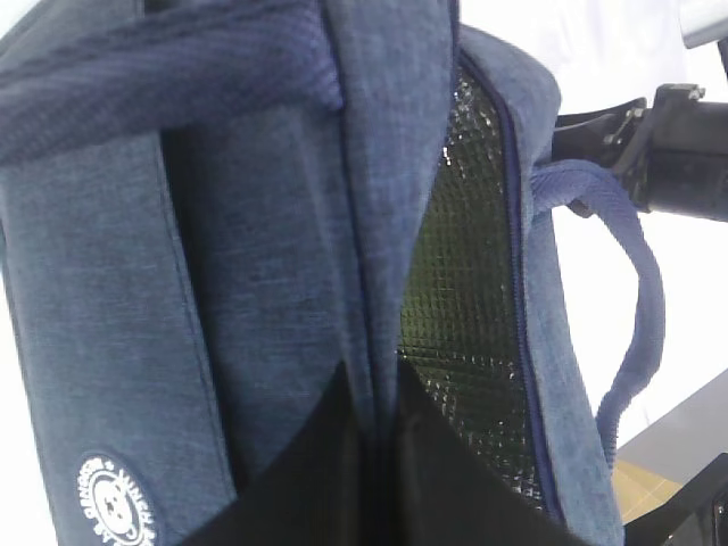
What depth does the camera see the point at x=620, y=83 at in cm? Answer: 44.6
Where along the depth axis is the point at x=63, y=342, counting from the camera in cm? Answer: 14.8
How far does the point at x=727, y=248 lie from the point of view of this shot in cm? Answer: 57.2
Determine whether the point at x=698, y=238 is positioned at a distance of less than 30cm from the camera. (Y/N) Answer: N
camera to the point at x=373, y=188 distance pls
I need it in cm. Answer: 9.4
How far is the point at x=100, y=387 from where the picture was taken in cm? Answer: 14.5
